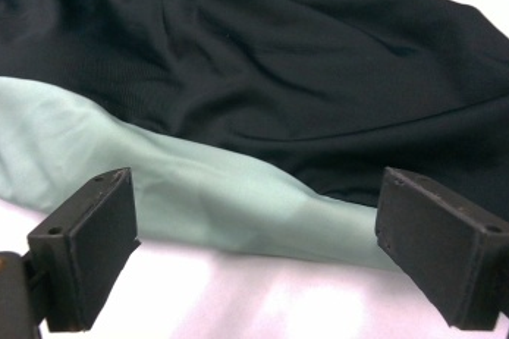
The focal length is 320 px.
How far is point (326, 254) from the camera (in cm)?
14.3
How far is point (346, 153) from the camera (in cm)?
14.6
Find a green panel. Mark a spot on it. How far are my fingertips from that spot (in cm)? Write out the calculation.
Where the fingertips would meet: at (259, 184), depth ≈ 11.4 cm
Green panel: at (163, 185), depth ≈ 14.5 cm
Ahead = object depth - fingertip depth = 14.5 - 11.4 = 3.1 cm
Right of the fingertips ≈ -4.1 cm
Down from the fingertips ≈ 0.3 cm
Distance = √(ahead² + right² + down²) = √(3.1² + (-4.1)² + 0.3²) = 5.1 cm
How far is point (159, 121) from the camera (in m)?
0.17
